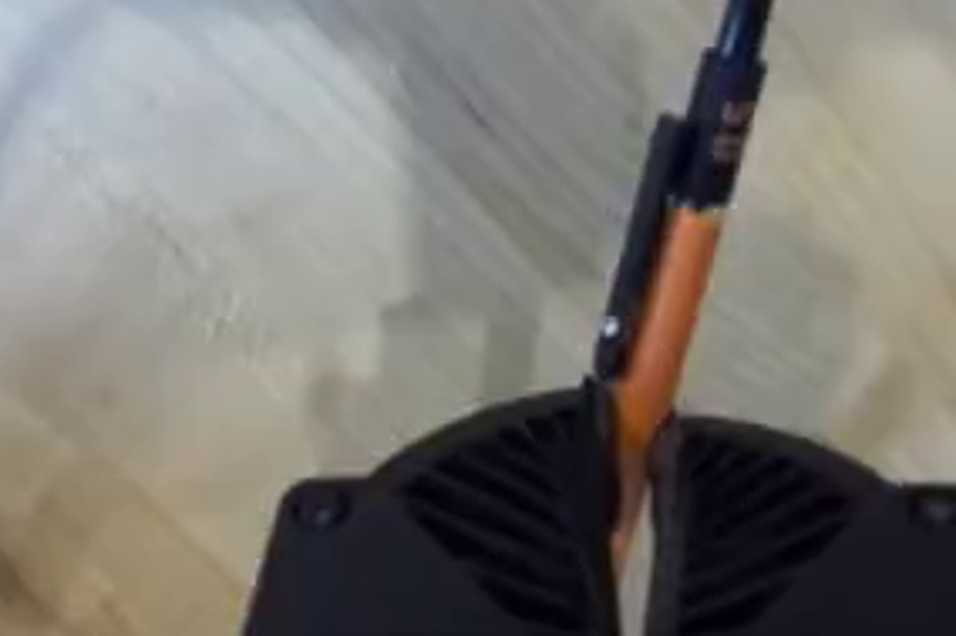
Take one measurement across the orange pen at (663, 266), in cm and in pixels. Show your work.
Physical size: about 1.3 cm
Endpoints: (622, 255), (707, 278)
Size in the image = sqrt((707 - 622)^2 + (278 - 255)^2) = 88 px
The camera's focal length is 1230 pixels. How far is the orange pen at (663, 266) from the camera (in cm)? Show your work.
Depth = focal length * physical size / size in the image = 1230 * 1.3 / 88 = 18.2 cm
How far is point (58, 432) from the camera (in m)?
0.244
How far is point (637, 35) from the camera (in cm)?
24.3
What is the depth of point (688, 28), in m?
0.245
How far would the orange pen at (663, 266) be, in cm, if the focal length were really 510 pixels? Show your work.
Depth = focal length * physical size / size in the image = 510 * 1.3 / 88 = 7.5 cm
